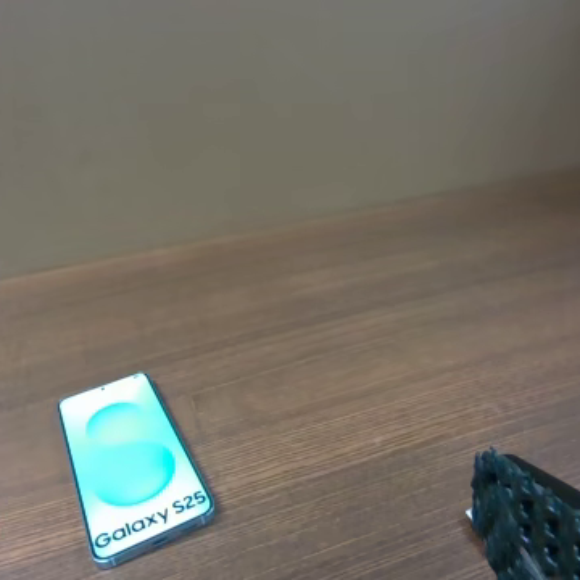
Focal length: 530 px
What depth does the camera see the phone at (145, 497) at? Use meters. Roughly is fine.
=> 0.30 m.
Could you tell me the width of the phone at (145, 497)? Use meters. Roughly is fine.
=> 0.07 m.
